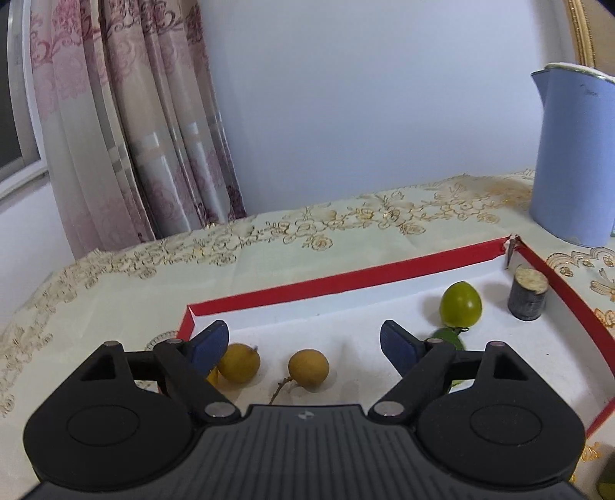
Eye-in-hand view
Q: the camera and the surface at (513, 226) less than 0.1 m apart? Answer yes or no.
A: No.
Q: the camera and the surface at (234, 72) less than 0.53 m apart? Answer yes or no.
A: No.
Q: the camera and the surface at (212, 289) less than 0.6 m apart? Answer yes or no.
A: Yes.
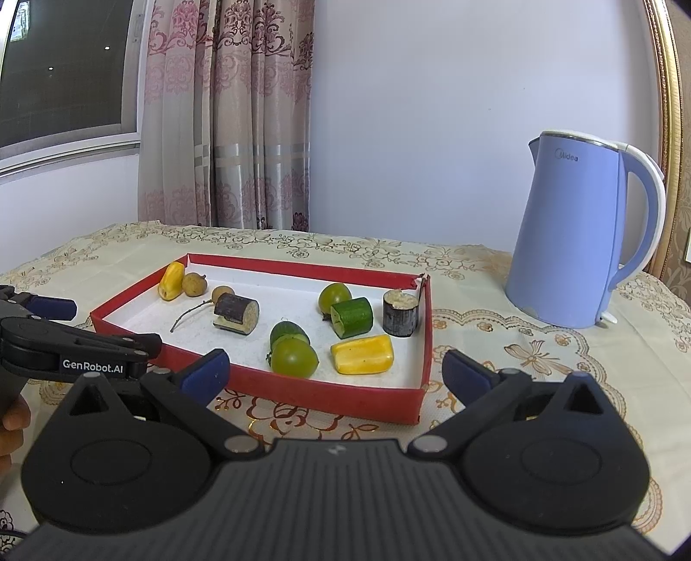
Q: the camera and the surface at (67, 345) less than 0.066 m apart? Answer yes or no.
A: No.
Q: the camera and the surface at (269, 125) less than 0.58 m apart? Answer yes or no.
A: No.
Q: the camera and the surface at (458, 212) less than 0.4 m apart? Answer yes or no.
A: No.
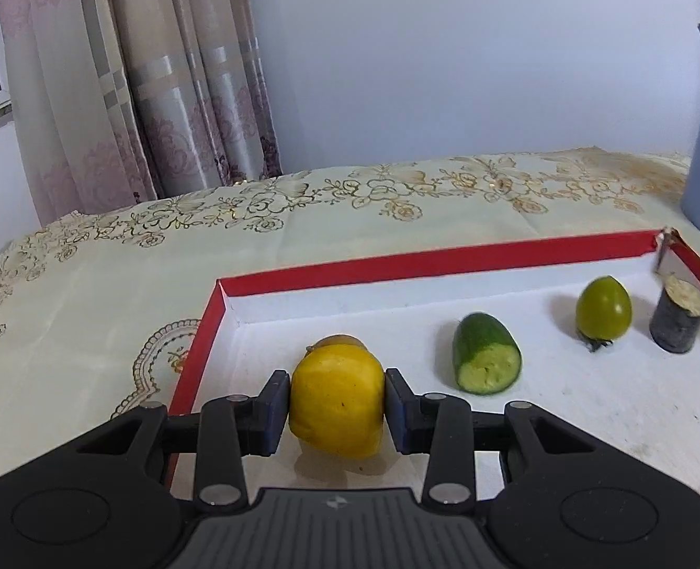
Q: the camera and the surface at (400, 175) less than 0.74 m apart? Answer yes or no.
A: Yes.
Q: the camera and the surface at (281, 321) less than 0.11 m apart? Answer yes or no.
A: No.
Q: the camera and the surface at (276, 149) less than 3 m apart? Answer yes or no.
A: Yes.
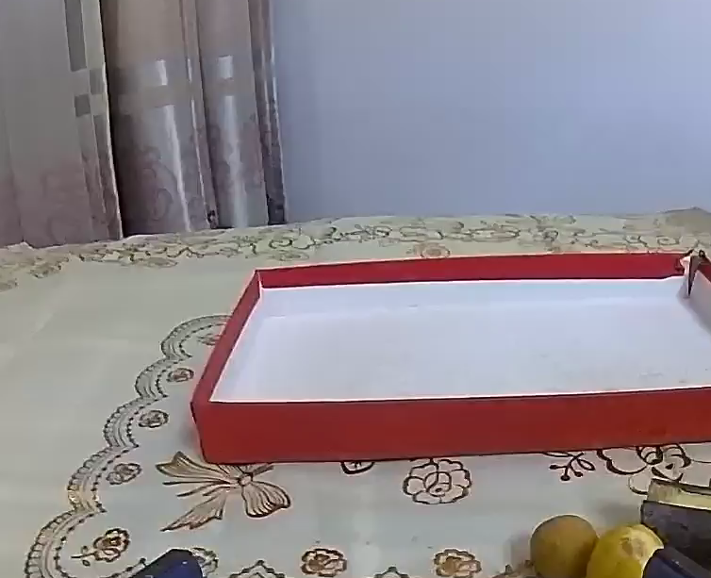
Q: the camera and the surface at (259, 64) less than 0.6 m apart? Answer yes or no.
A: No.
Q: the camera and the surface at (358, 436) less than 0.6 m apart? Answer yes or no.
A: Yes.
Q: the camera and the surface at (24, 88) less than 1 m apart? Answer yes or no.
A: Yes.
